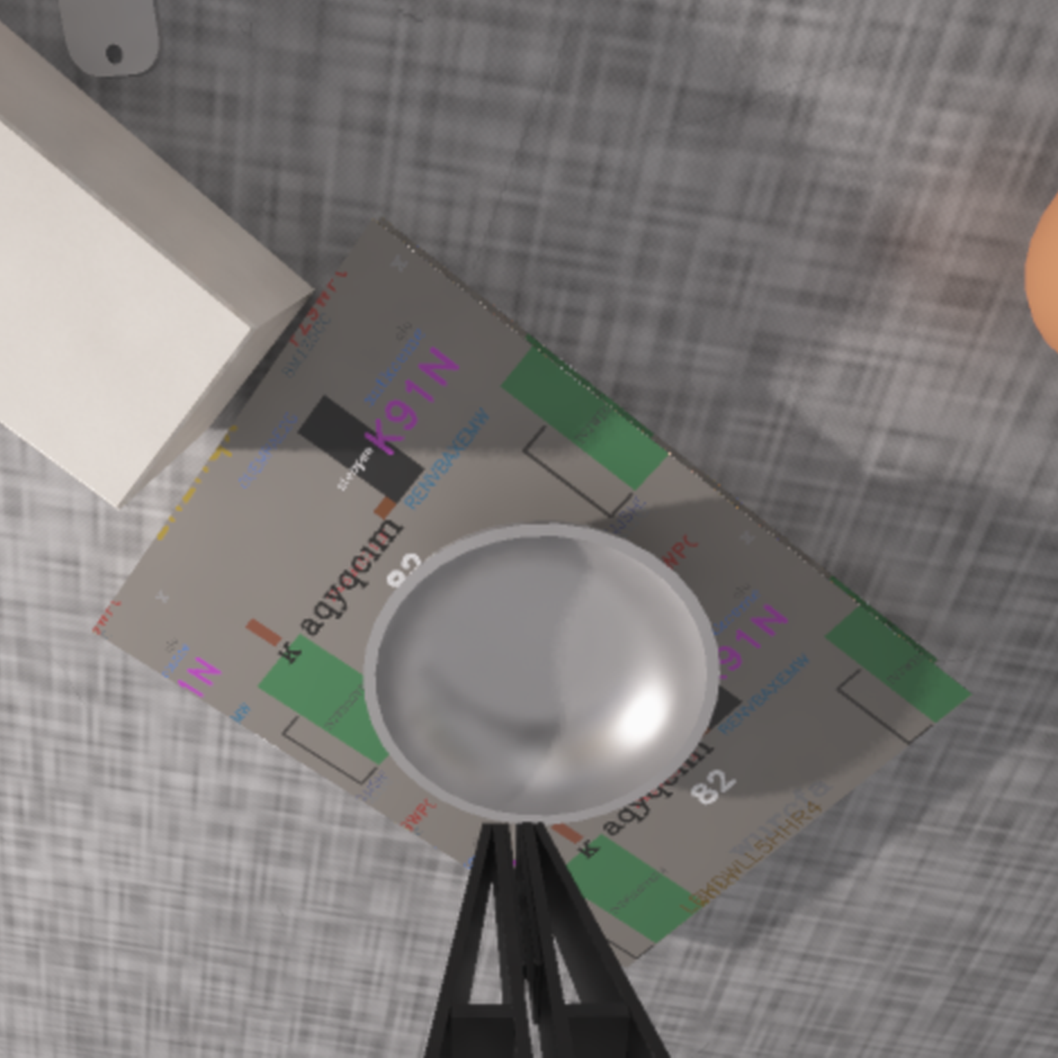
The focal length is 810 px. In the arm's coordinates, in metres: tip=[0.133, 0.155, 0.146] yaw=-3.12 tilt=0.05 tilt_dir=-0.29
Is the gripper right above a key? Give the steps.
Key: at (111, 25)
Going straight down, the gripper lands at: (495, 565)
Offset right in the image ≈ -0.087 m
Offset up in the image ≈ 0.126 m
Image right, in the arm's axes = (cos(yaw), sin(yaw)) = (cos(-3.12), sin(-3.12)) = (-1.000, -0.022)
Image up, in the arm's axes = (-sin(yaw), cos(yaw)) = (0.022, -1.000)
Move = offset right × image right + offset up × image up = -0.087 × (-1.000, -0.022) + 0.126 × (0.022, -1.000) = (0.090, -0.124) m
Target = tip + move = (0.133, 0.155) + (0.090, -0.124) = (0.223, 0.031) m
Distance to move = √(0.090² + (-0.124)²) = 0.153 m
Lined up (within 0.02 m)? 0.153 ≥ 0.02, so no
